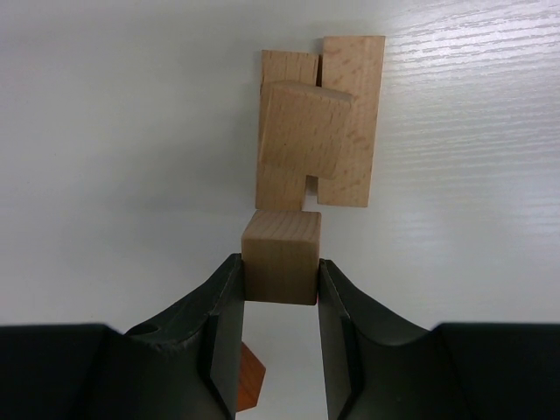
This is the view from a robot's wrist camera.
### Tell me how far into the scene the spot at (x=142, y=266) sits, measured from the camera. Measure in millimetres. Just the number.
222

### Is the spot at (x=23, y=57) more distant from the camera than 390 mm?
no

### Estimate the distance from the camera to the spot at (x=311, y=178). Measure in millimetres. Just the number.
178

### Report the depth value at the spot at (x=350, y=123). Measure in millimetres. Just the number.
152

